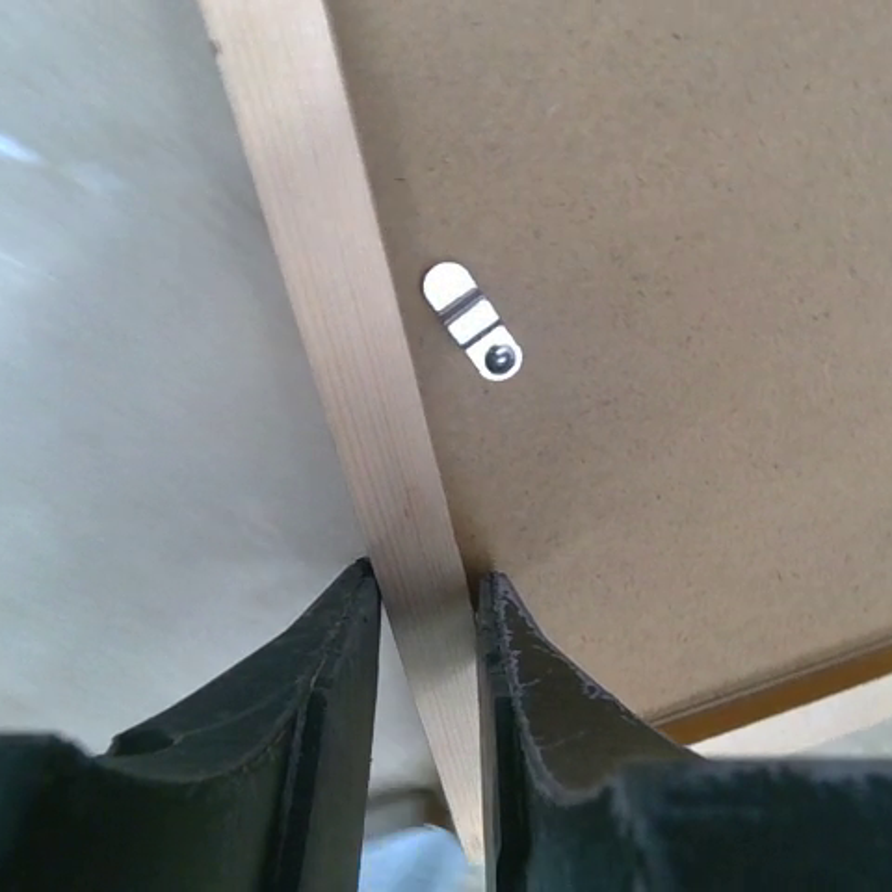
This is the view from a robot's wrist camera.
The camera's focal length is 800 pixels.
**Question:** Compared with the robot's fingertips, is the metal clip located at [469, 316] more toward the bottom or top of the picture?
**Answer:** top

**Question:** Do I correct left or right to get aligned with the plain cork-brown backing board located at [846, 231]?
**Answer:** right

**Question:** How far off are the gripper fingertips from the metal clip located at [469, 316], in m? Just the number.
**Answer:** 0.050

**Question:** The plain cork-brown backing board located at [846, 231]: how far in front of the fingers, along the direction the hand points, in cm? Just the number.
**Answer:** 4.4

